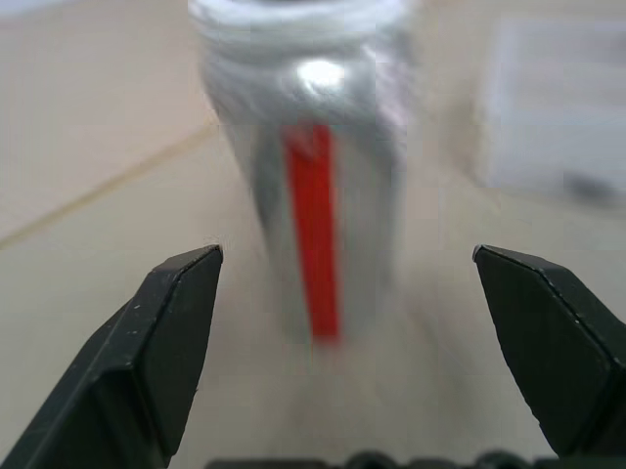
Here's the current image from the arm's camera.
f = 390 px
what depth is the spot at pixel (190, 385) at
I'd say 72 mm.
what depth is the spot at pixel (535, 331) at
I'd say 76 mm.
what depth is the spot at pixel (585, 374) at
I'd say 63 mm.
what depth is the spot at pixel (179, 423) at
I'd say 68 mm.
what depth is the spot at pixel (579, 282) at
I'd say 74 mm.
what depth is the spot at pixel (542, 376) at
I'd say 74 mm.
